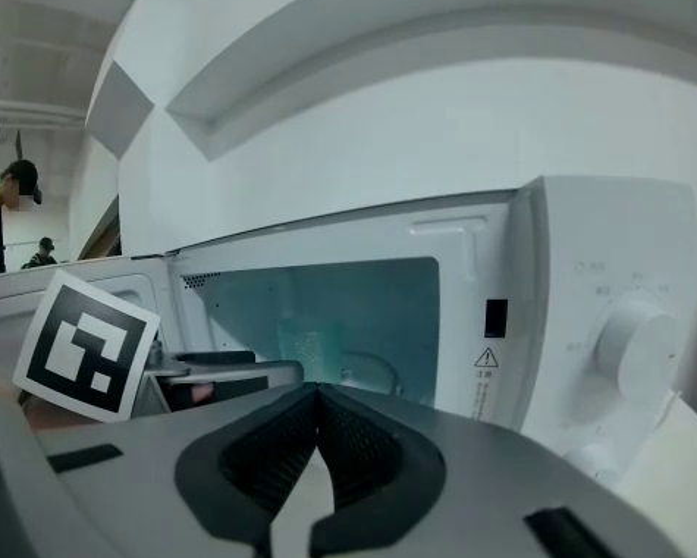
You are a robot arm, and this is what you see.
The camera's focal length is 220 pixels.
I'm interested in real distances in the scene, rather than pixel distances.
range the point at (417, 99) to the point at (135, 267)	52.5 cm
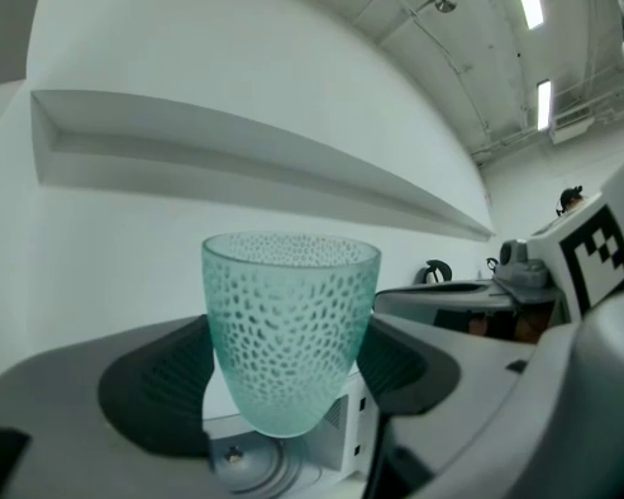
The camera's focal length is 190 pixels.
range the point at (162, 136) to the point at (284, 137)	31.3 cm
